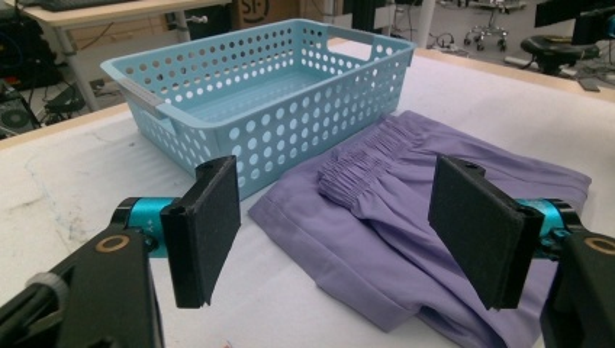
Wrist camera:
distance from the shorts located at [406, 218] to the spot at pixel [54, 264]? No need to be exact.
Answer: About 10 inches
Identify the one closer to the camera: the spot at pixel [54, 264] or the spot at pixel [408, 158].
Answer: The spot at pixel [54, 264]
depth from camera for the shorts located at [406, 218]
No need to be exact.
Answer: About 9 inches
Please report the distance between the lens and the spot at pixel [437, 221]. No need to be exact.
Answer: About 4 inches
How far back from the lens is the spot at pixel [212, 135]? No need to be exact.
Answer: About 9 inches
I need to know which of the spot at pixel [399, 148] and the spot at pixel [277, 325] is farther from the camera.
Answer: The spot at pixel [399, 148]
